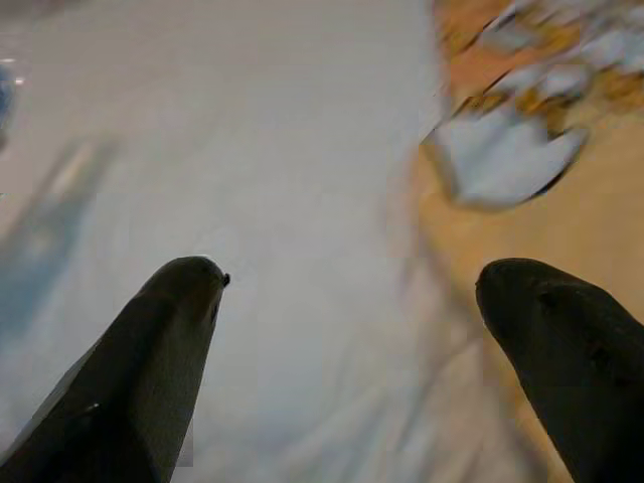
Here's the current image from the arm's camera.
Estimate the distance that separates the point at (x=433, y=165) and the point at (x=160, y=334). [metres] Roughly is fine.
About 0.28 m apart.
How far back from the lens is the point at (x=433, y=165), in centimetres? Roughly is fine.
32 cm or so.
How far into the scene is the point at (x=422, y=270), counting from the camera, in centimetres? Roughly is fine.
Roughly 28 cm.
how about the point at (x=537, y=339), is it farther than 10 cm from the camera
No
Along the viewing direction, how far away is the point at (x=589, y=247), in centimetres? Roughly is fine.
Around 25 cm.
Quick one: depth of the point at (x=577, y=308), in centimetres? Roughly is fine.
Looks like 7 cm.
